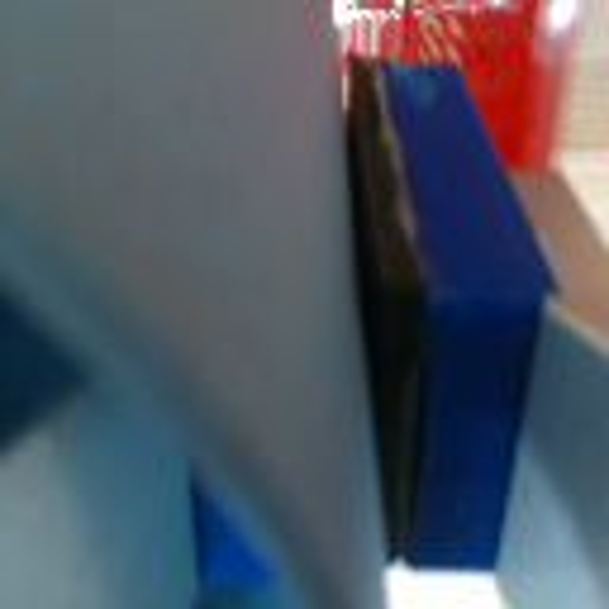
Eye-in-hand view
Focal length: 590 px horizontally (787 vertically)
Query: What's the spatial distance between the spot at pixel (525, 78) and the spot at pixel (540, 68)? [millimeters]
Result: About 7 millimeters apart.
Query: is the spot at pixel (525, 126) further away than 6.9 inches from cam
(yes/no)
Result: Yes.
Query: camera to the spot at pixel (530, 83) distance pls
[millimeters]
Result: The camera is 306 millimeters from the spot at pixel (530, 83).
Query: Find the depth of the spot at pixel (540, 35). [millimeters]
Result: 295 millimeters, roughly.
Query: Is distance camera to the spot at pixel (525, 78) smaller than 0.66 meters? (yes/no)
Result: Yes.
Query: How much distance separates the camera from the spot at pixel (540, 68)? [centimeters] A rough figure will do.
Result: The camera is 30 centimeters from the spot at pixel (540, 68).
